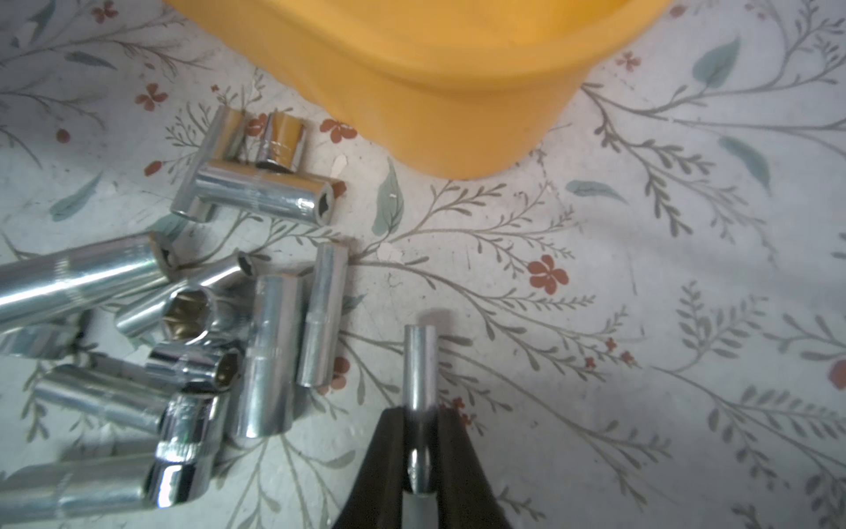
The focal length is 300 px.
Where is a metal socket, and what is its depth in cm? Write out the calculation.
Pixel: (315, 370)
Edge pixels: (306, 313), (340, 317)
Span in pixels = sqrt((340 - 306)^2 + (317 - 313)^2) = 34 px
True span: about 1.2 cm
Distance = focal length * true span / span in pixels = 300 * 1.2 / 34 = 10.6 cm
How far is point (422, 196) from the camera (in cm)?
12.4
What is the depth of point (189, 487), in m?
0.092
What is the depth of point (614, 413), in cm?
10.3
